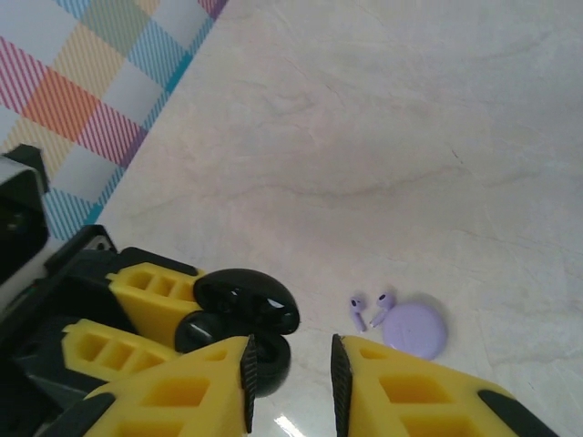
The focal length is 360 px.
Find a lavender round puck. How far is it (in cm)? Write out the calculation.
Position in the image: (414, 328)
Edge pixels: (384, 317), (445, 338)
Apparent span = √((445 − 384)² + (338 − 317)²) = 65 px
Real span ≈ 4.9 cm
Depth = focal length × real span ÷ apparent span = 360 × 4.9 ÷ 65 = 27.1 cm
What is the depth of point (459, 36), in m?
0.38
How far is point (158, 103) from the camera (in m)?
0.70
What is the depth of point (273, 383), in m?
0.14
